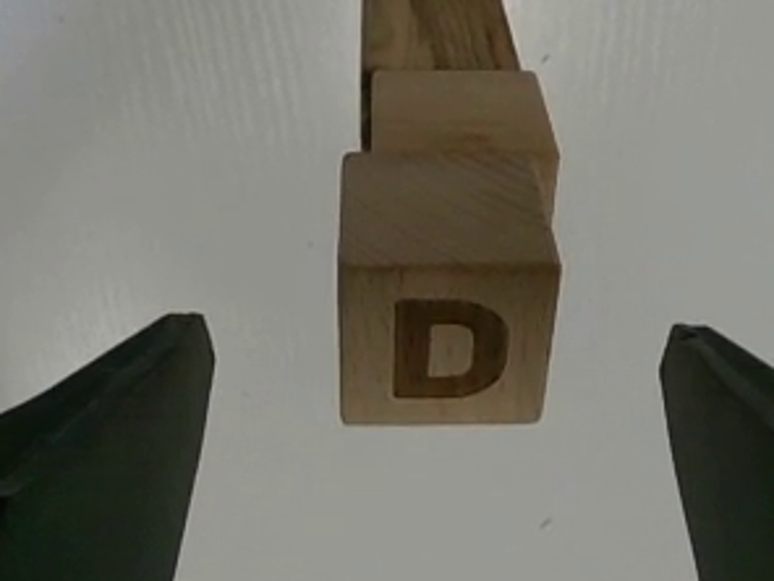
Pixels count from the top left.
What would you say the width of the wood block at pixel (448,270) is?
~0.029 m
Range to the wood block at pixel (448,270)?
~0.136 m
